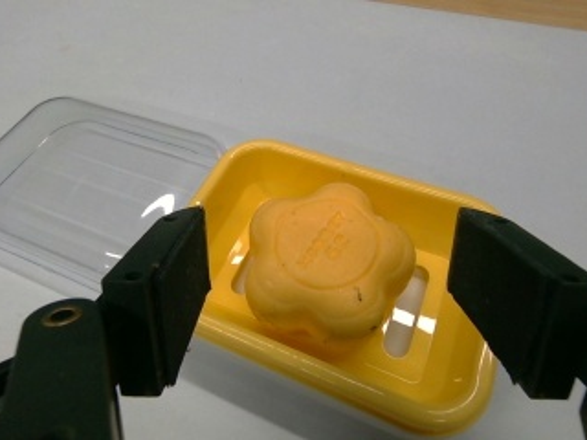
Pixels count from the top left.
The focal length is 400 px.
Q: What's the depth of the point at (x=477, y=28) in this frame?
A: 28.7cm
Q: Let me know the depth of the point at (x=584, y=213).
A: 19.9cm
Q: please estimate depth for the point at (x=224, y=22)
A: 30.8cm
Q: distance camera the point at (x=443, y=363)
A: 15.4cm
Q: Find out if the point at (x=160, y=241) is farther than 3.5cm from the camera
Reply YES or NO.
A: YES
